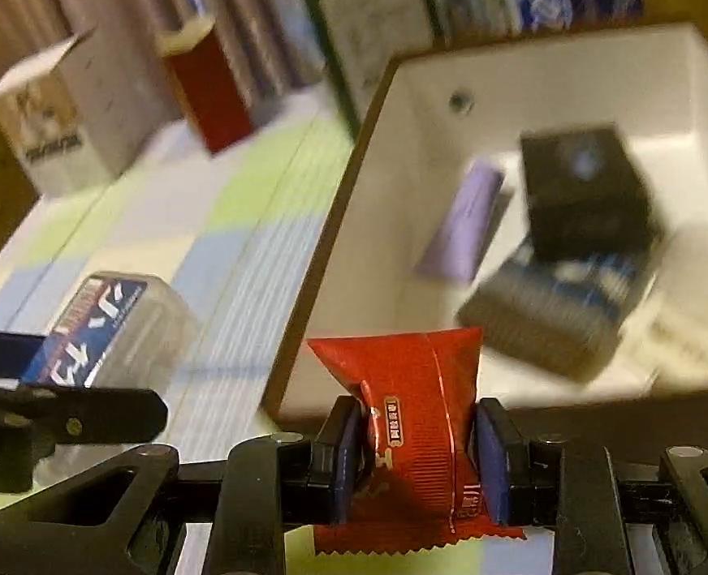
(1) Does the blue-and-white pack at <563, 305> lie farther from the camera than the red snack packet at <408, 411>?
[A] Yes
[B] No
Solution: A
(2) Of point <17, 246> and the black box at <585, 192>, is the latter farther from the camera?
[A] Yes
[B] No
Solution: B
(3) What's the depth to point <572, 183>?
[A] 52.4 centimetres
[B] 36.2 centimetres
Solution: B
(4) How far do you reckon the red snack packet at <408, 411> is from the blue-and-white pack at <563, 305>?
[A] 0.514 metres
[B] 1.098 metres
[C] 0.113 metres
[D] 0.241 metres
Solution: D
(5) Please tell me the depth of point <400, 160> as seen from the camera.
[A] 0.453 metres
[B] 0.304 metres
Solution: A
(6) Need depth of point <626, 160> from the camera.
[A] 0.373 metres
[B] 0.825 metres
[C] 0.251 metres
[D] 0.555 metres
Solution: A
